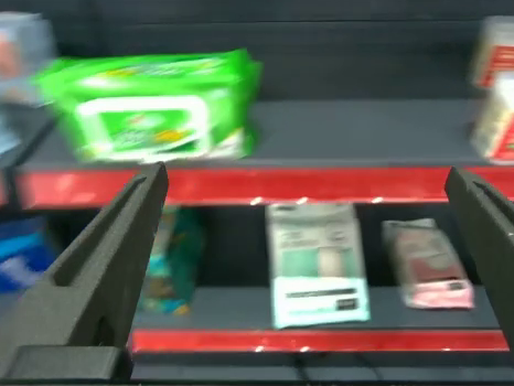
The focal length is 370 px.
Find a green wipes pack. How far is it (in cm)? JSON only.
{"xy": [153, 108], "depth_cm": 34.3}
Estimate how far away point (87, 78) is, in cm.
33.3
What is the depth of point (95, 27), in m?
0.560
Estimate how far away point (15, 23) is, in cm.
43.0
